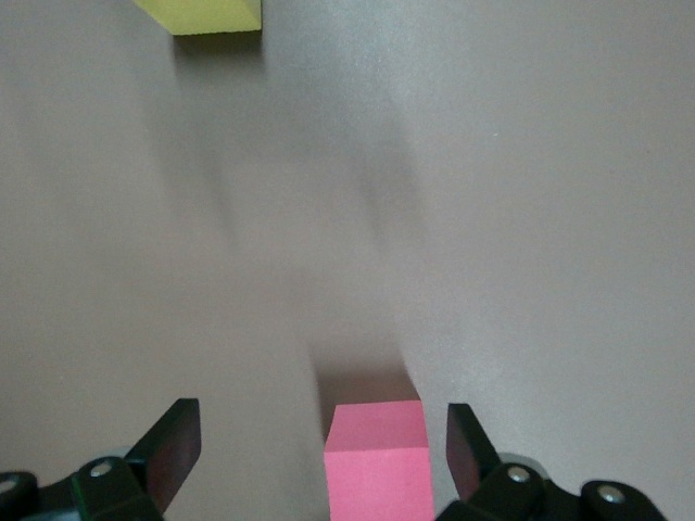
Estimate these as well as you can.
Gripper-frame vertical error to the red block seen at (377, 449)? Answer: Down 4.8 centimeters.
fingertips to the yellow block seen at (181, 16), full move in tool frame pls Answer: Left 8.9 centimeters; up 20.1 centimeters; forward 9.9 centimeters.
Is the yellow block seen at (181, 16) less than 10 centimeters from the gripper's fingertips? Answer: No.
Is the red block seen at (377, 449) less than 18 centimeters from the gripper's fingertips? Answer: Yes.
